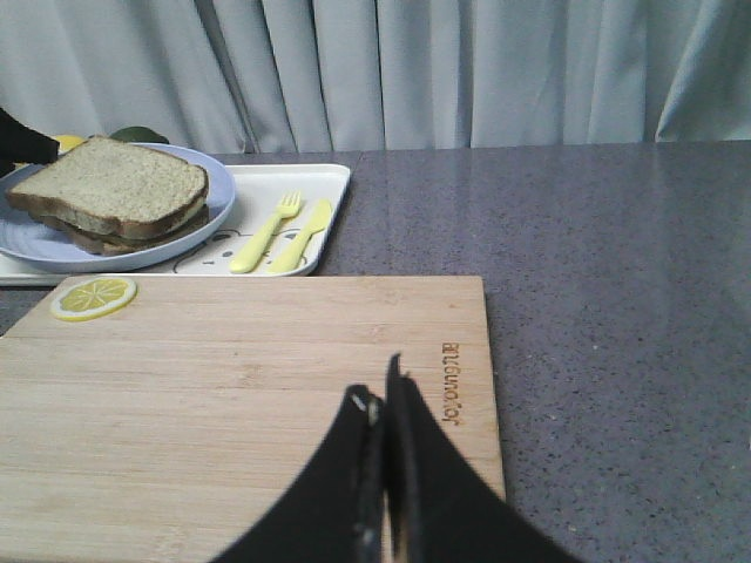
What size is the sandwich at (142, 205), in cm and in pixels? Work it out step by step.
Real span ≈ 16.7 cm
Edge pixels: (28, 177), (205, 221)
Span in pixels = √((205 - 28)² + (221 - 177)²) = 182 px
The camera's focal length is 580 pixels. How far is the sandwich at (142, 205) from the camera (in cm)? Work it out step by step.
Depth = focal length · real span / span in pixels = 580 · 16.7 / 182 = 53.2 cm
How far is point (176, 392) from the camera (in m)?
0.338
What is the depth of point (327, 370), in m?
0.346
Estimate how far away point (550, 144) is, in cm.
74.9
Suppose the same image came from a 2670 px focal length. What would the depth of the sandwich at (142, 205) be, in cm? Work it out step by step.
Depth = focal length · real span / span in pixels = 2670 · 16.7 / 182 = 245.0 cm
